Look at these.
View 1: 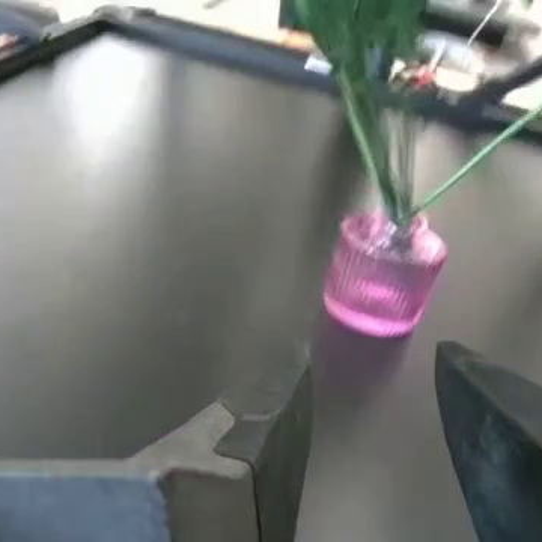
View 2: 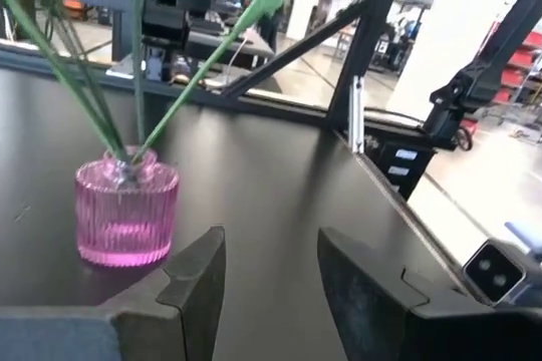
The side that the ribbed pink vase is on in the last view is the left.
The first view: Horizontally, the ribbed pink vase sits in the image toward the right.
